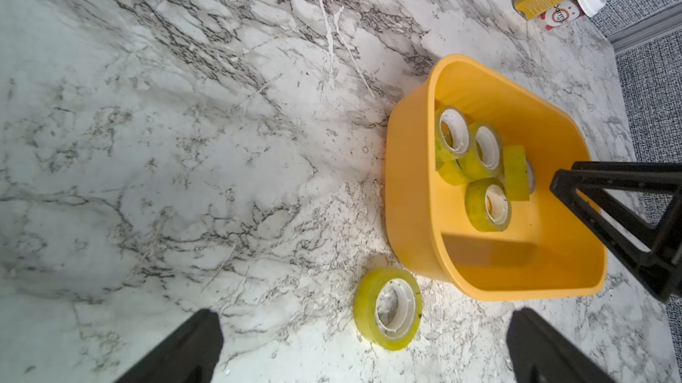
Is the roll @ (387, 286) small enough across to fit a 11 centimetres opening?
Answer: yes
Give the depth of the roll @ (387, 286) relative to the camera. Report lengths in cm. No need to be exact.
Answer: approximately 21 centimetres
